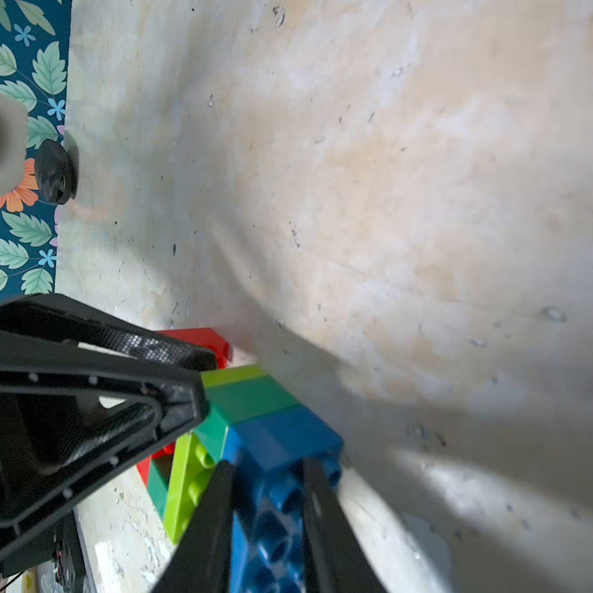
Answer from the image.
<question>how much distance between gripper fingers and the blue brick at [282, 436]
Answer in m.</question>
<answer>0.012</answer>
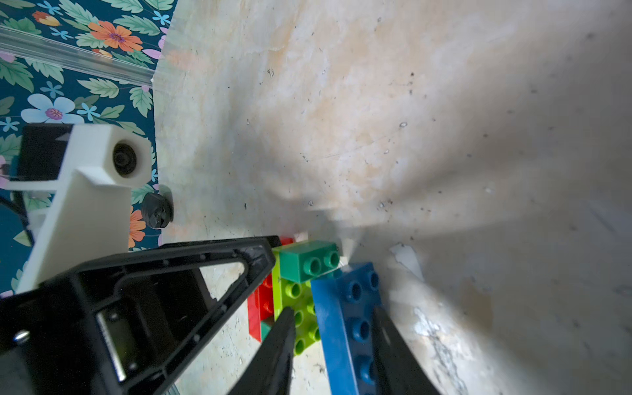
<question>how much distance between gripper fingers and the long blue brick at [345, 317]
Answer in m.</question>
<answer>0.009</answer>
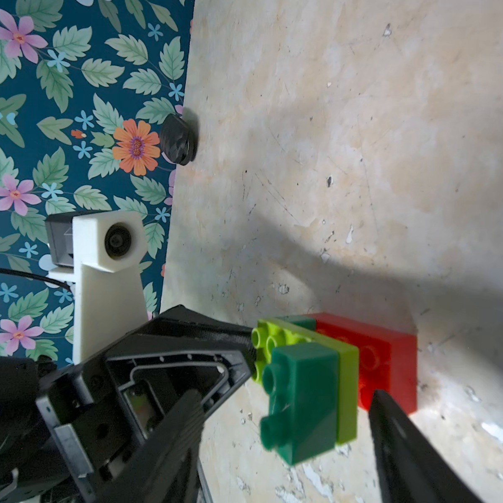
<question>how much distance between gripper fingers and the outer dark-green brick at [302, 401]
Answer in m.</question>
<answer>0.010</answer>
